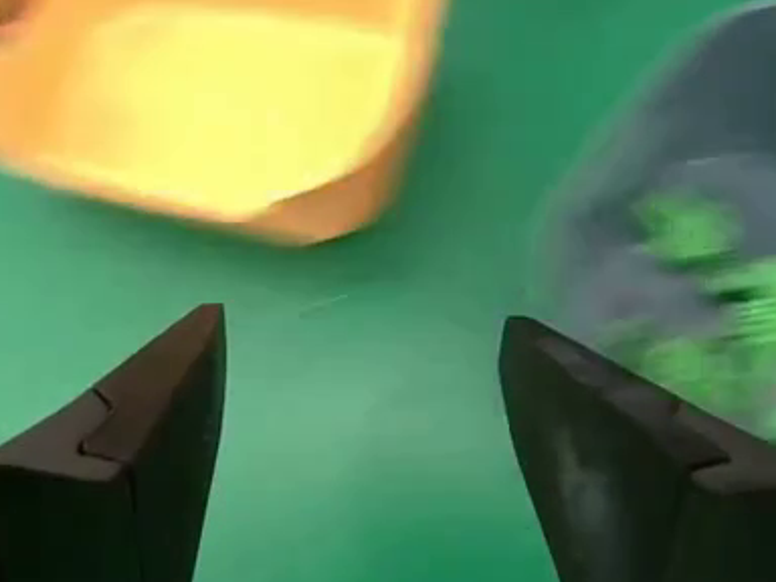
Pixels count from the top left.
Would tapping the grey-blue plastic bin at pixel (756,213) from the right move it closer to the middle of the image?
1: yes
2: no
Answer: 1
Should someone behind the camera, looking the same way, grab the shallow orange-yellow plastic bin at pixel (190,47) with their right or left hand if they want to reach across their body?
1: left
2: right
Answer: 2
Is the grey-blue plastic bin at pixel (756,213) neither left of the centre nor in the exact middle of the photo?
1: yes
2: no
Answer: 1
